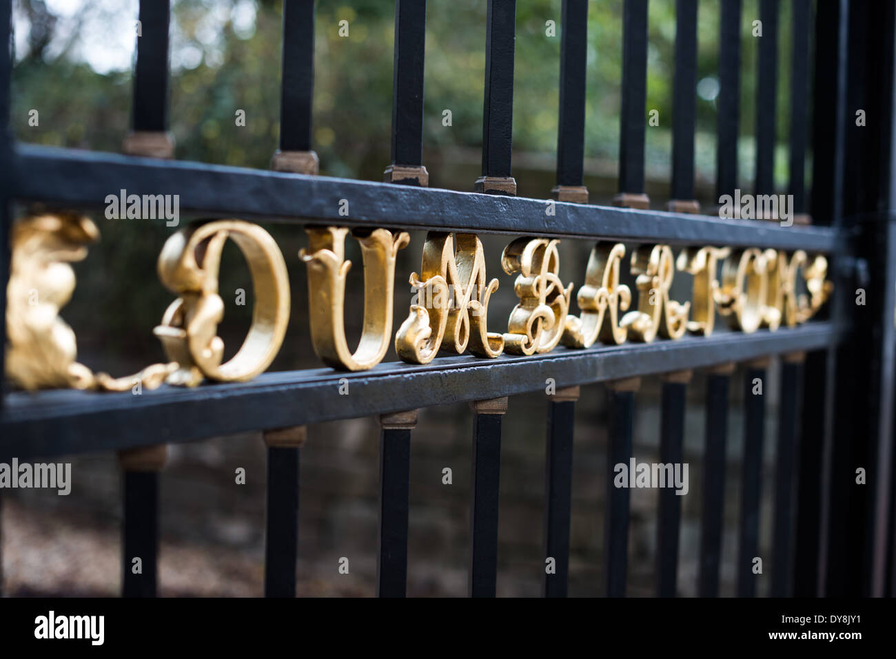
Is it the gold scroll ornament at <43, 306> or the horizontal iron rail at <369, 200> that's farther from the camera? I think the horizontal iron rail.
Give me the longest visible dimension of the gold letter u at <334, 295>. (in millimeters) 125 millimeters end to end.
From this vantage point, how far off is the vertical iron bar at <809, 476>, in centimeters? 185 centimeters.
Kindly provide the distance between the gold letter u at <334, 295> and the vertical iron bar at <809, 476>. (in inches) It comes to 43 inches.
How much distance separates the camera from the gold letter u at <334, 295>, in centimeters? The depth is 103 centimeters.
